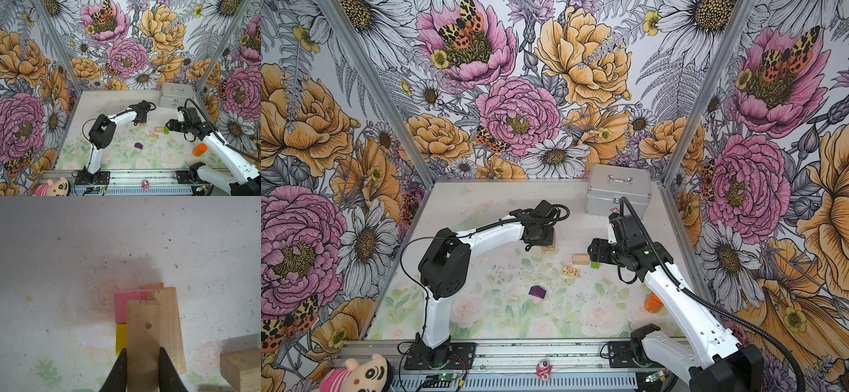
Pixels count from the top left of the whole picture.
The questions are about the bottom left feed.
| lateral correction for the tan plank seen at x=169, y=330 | Right. |
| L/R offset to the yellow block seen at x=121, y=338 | 0.8 inches to the left. |
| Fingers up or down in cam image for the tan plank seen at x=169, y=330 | Up. |
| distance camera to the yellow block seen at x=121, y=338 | 4.3 inches. |
